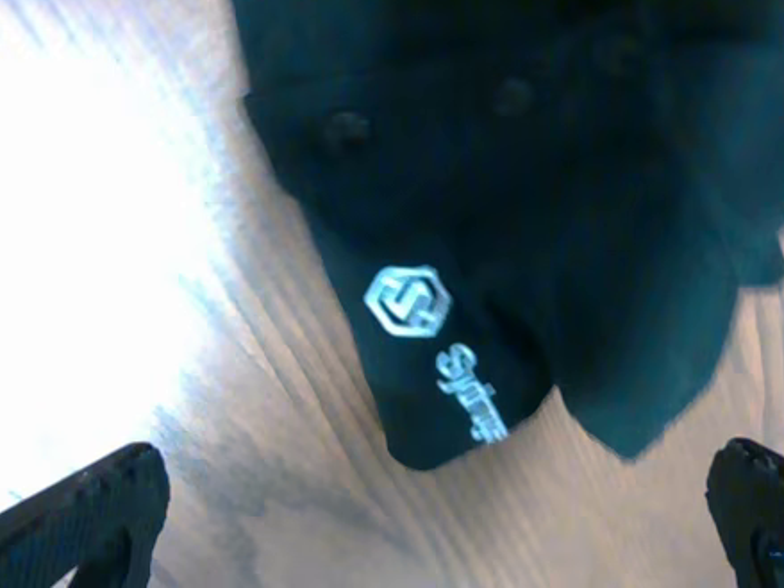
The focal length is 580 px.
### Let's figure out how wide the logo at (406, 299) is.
2.6 cm.

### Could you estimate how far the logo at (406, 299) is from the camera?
17.5 cm.

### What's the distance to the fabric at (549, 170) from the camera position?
17.9 cm.

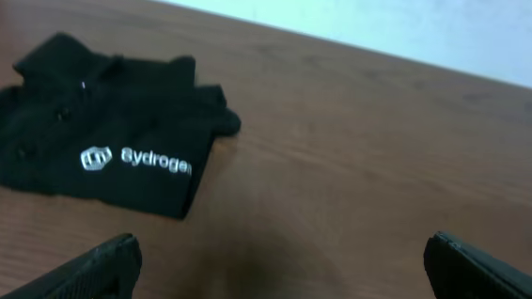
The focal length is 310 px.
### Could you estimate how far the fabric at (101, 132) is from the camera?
27.1 cm.

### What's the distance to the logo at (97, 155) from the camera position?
25.2 cm.

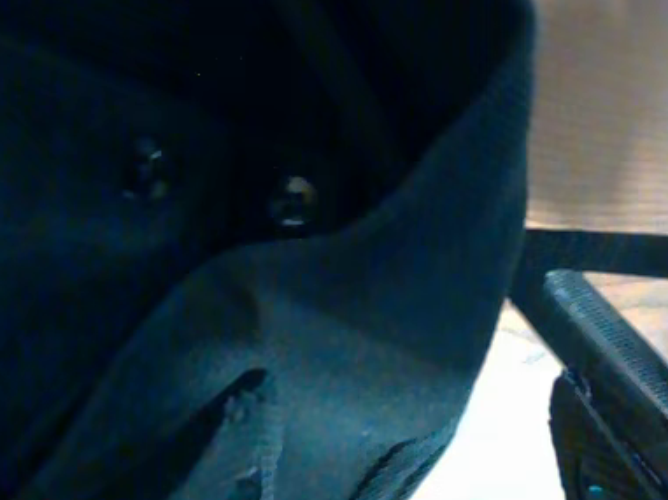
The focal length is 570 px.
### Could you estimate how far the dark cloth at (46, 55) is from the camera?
11.8 cm.

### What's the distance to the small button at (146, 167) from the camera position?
13.2 cm.

